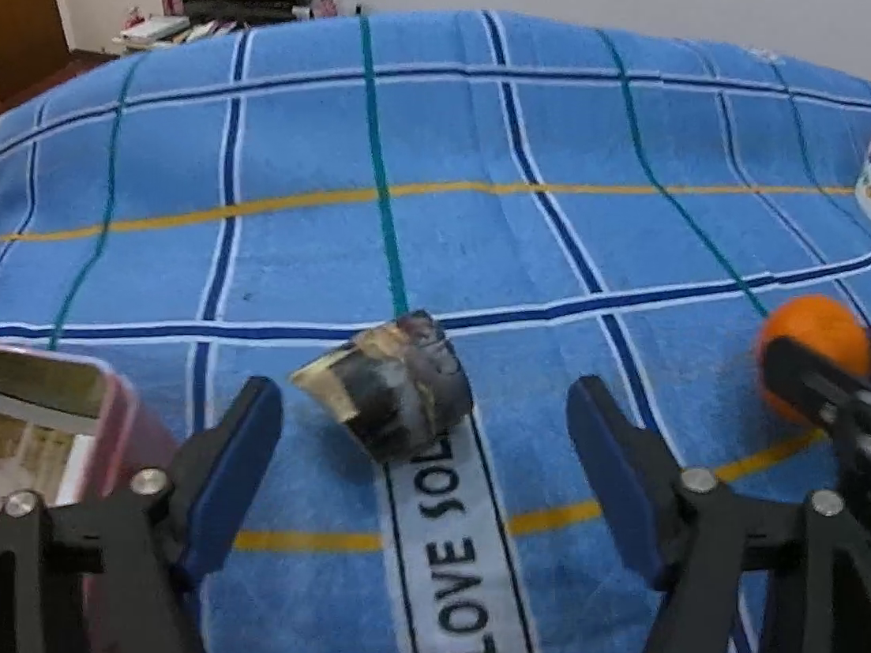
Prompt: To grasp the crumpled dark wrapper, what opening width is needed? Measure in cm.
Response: 3.7 centimetres

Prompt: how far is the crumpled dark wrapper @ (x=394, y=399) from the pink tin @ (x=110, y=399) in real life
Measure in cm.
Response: 7.7 centimetres

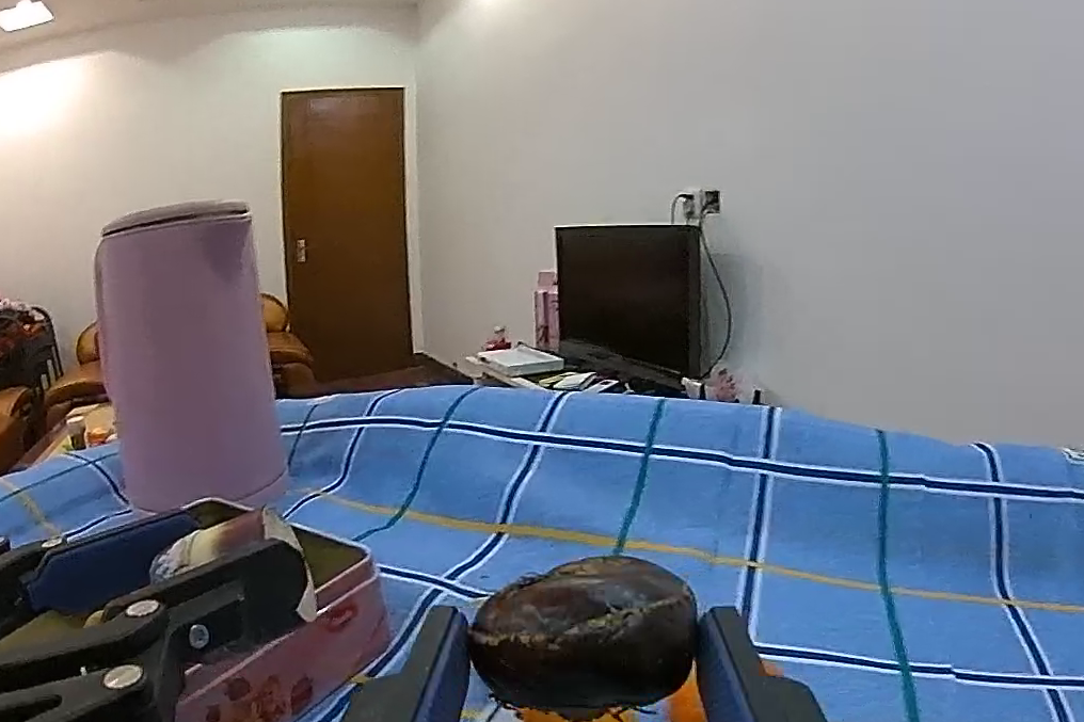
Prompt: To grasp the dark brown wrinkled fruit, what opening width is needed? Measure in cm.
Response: 2.8 centimetres

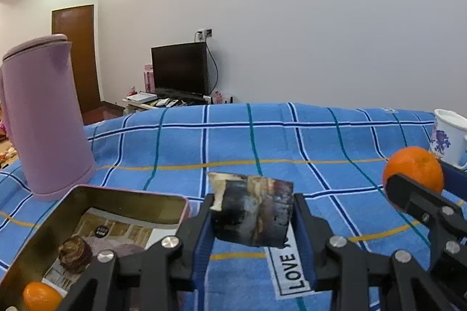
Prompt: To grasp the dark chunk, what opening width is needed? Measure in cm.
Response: 3.9 centimetres

